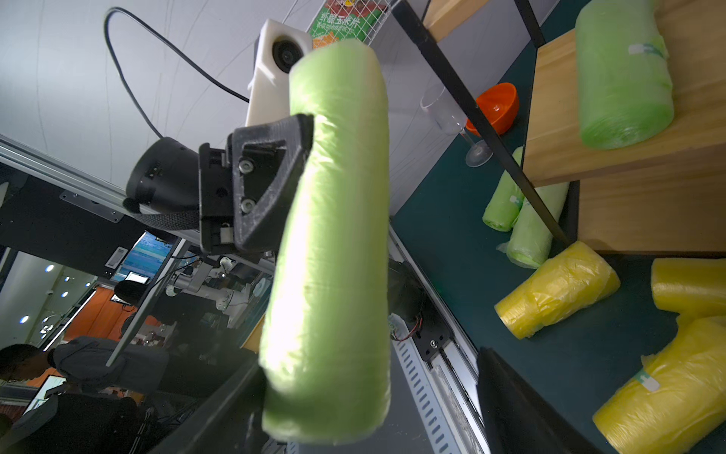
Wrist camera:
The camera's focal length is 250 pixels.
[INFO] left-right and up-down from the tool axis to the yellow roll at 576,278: right 0.24 meters, down 0.10 meters
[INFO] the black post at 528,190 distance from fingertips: 0.24 meters
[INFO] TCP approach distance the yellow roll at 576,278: 0.18 meters
